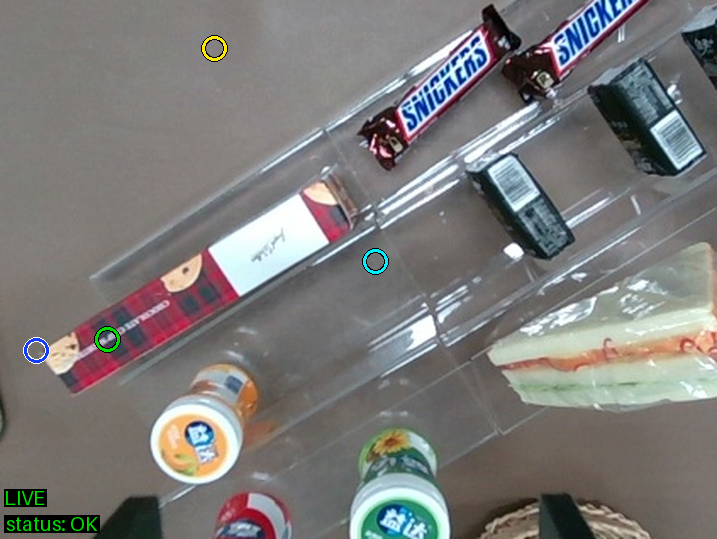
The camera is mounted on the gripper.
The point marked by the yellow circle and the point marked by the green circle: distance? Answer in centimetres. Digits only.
25
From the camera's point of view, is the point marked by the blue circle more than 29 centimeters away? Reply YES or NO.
YES
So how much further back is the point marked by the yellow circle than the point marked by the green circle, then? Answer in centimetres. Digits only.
7
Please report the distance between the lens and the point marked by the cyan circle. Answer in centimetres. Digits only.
56
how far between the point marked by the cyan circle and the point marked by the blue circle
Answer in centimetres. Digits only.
31
